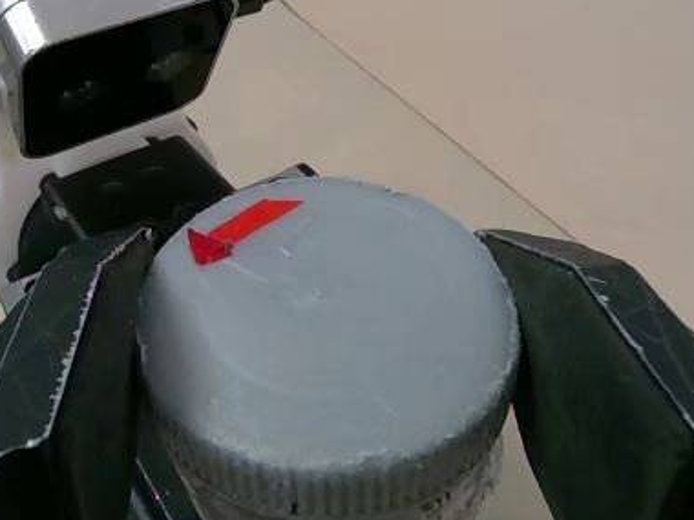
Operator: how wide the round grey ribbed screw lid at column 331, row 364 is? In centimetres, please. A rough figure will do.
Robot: 4cm.
